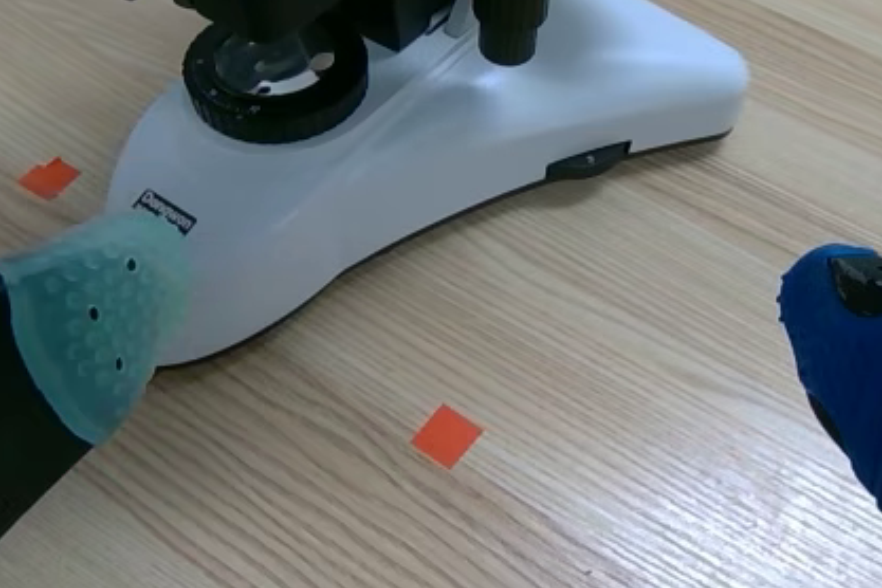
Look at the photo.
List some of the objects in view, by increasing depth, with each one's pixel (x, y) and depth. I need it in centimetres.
orange square sticker: [447, 436], 30.9 cm
orange square sticker: [49, 180], 36.1 cm

